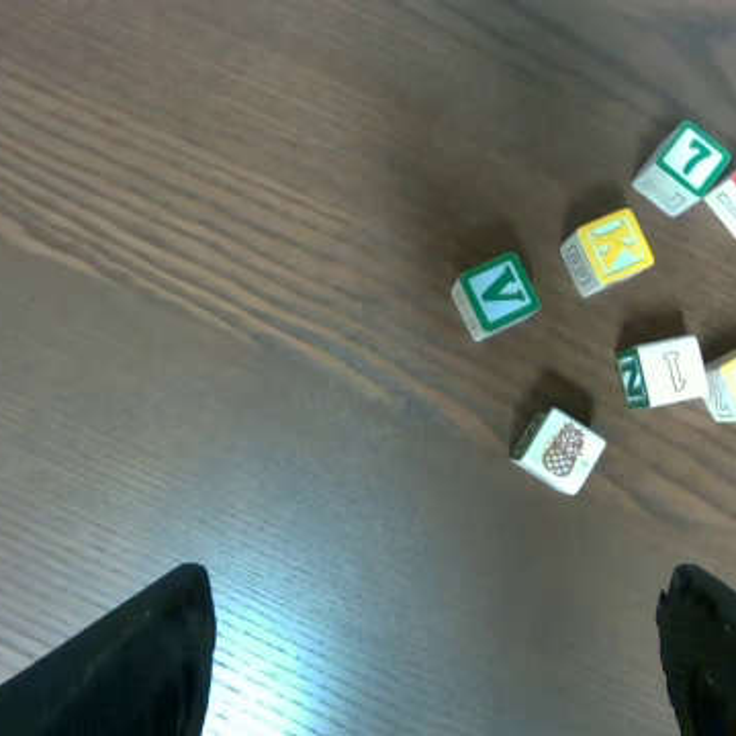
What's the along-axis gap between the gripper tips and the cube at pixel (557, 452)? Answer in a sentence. I'd say 7.3 inches.
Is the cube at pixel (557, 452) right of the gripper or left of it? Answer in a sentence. Pretty sure it's right.
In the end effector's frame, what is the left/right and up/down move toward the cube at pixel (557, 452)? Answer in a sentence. You'd move 2.3 inches right and 3.8 inches down.
